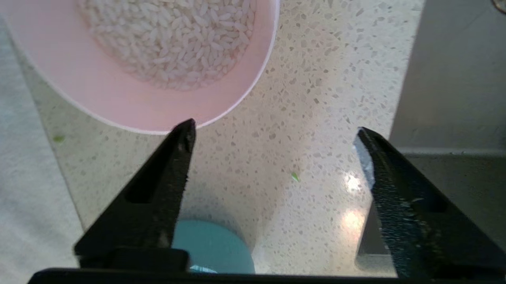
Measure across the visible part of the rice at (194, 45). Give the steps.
Actual size ~ 9.3 cm
Edges: (101, 45), (247, 45)
Apparent size = 247 - 101 = 146 px
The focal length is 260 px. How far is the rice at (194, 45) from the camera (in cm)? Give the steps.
Depth = focal length * actual size / apparent size = 260 * 9.3 / 146 = 16.6 cm
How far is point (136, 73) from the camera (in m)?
0.17
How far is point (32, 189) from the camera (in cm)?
20.9
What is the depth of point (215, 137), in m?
0.20
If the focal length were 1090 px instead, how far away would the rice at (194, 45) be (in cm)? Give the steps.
Depth = focal length * actual size / apparent size = 1090 * 9.3 / 146 = 69.4 cm
